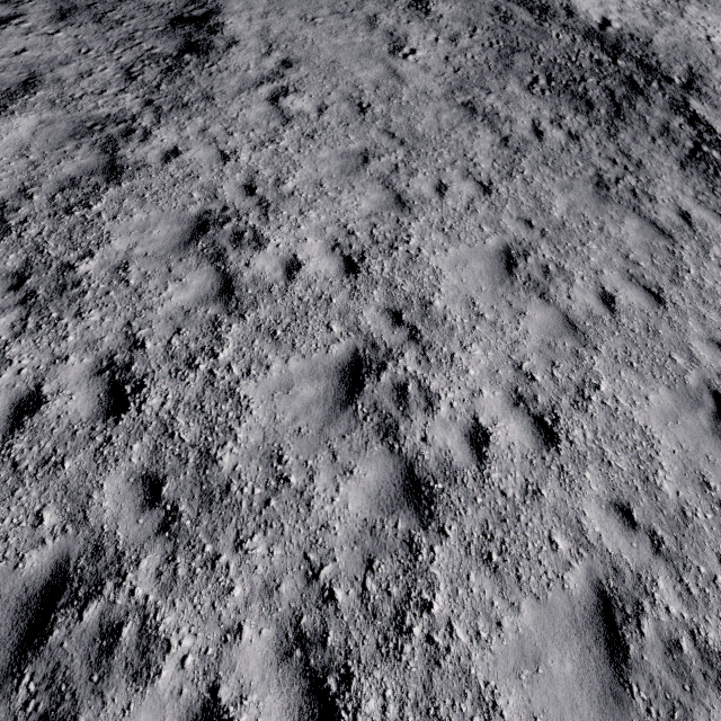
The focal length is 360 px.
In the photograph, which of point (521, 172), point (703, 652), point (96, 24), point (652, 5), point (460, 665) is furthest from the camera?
point (652, 5)

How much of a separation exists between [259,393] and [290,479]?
4.11ft

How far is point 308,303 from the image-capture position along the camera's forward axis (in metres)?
5.89

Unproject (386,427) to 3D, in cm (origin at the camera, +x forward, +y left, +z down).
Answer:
(489, -36, 91)

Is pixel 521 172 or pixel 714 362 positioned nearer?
pixel 714 362

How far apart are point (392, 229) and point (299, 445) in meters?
4.67

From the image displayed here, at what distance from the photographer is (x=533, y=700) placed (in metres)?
3.54

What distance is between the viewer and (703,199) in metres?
8.92

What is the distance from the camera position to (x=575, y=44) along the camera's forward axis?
500 inches

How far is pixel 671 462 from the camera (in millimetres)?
5082

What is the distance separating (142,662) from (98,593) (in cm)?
81

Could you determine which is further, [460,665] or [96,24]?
[96,24]

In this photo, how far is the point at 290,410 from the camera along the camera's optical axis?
4.86 metres

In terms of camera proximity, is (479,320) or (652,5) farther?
(652,5)

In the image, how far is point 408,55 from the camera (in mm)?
11242

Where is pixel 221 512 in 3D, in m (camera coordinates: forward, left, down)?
(4.12, 1.59, 1.73)

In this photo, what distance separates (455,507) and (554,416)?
83.3 inches

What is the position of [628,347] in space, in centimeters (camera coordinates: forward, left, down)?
(614, -456, -22)

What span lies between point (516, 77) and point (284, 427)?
43.3 feet

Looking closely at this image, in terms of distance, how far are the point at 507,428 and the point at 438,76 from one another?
11.1 meters

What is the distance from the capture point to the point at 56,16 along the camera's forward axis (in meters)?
10.4

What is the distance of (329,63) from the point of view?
10.5 m

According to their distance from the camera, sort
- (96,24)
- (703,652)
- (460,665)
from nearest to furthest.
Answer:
(460,665), (703,652), (96,24)
